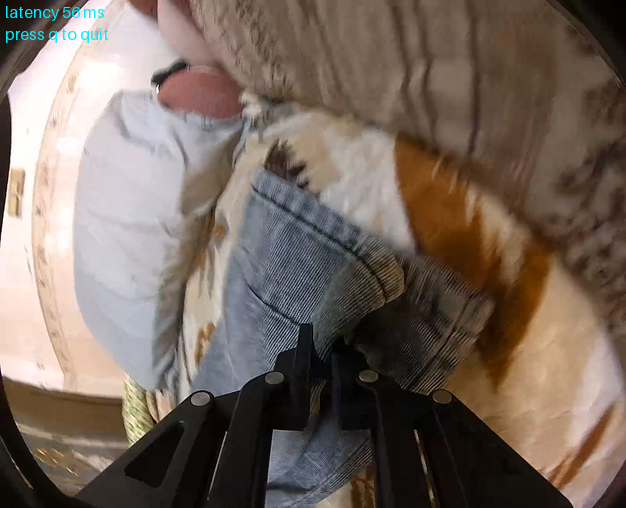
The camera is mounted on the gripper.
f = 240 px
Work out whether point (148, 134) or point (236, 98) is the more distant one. point (236, 98)
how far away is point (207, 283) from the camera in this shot 12.3 in
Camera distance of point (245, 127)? 12.6 in
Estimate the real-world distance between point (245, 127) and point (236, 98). 4.4 in
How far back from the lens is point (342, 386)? 3.0 in
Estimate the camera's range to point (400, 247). 4.7 in
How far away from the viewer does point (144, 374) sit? 17.7 in
